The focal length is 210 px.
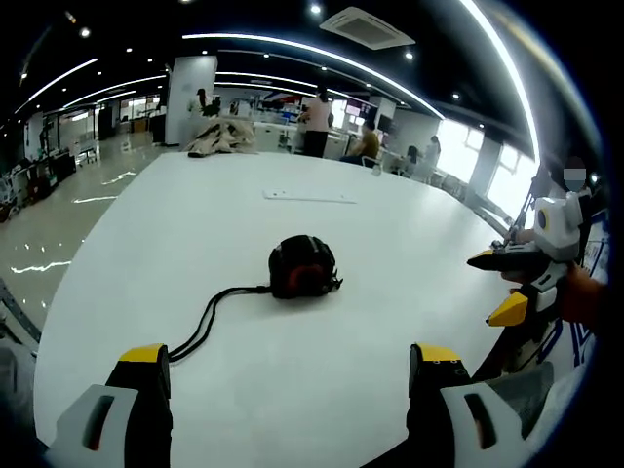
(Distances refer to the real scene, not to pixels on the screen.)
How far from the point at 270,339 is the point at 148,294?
18.6 centimetres

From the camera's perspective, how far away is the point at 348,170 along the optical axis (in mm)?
1045

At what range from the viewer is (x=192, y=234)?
0.360 m

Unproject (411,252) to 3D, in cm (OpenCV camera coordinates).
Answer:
(28.6, 1.2, 47.1)

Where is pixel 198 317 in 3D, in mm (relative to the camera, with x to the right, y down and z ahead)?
(-129, 90, 232)

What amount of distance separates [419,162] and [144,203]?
4.305 metres

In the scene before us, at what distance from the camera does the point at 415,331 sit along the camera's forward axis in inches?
10.75

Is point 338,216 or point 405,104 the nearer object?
point 338,216

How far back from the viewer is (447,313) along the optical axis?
0.314m

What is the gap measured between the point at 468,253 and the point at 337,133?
10.931 ft

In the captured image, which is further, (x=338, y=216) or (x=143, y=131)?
(x=143, y=131)

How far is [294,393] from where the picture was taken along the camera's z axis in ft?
0.599

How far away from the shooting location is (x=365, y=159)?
288.3 cm

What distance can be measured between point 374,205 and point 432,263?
1.014ft

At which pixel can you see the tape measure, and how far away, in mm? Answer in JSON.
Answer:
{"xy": [303, 266], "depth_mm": 254}

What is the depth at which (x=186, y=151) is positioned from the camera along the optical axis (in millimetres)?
867

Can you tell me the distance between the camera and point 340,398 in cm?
18.3

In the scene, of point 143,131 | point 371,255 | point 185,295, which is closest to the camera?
point 185,295
